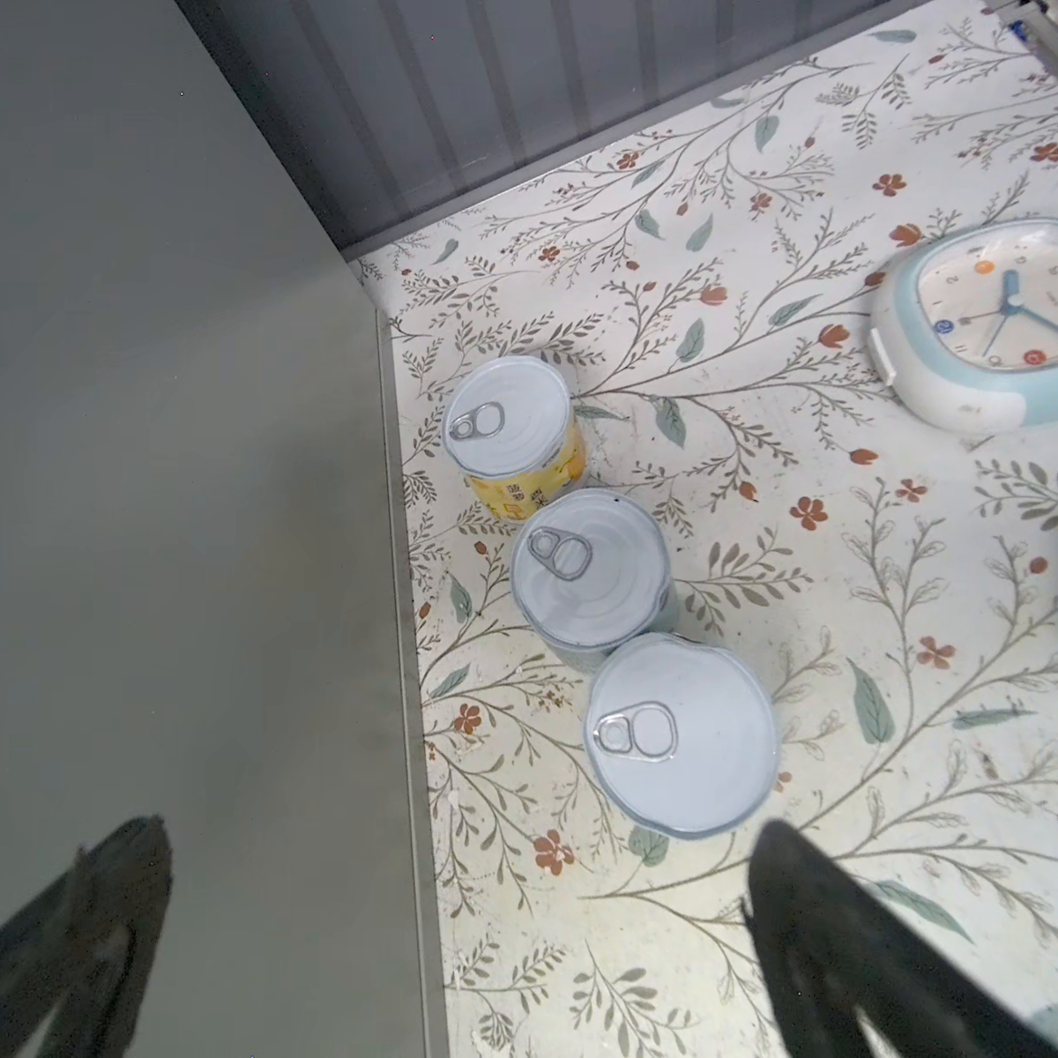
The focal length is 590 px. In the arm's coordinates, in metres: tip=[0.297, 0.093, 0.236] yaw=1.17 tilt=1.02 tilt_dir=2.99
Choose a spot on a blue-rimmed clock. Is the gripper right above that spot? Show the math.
Blue-rimmed clock: at (1016, 320)
Going straight down, the gripper lands at: (632, 860)
Gap right in the image ~ 0.215 m
Gap up in the image ~ 0.208 m
Image right, in the arm's axes = (cos(yaw), sin(yaw)) = (cos(1.17), sin(1.17)) = (0.390, 0.921)
Image up, in the arm's axes = (-sin(yaw), cos(yaw)) = (-0.921, 0.390)
Move = gap right * image right + gap up * image up = 0.215 * (0.390, 0.921) + 0.208 * (-0.921, 0.390) = (-0.108, 0.279) m
Goal = tip + move = (0.297, 0.093) + (-0.108, 0.279) = (0.189, 0.372) m
Distance to move = sqrt((-0.108)**2 + 0.279**2) = 0.299 m
Lined up (within 0.02 m)? 0.299 >= 0.02, so no
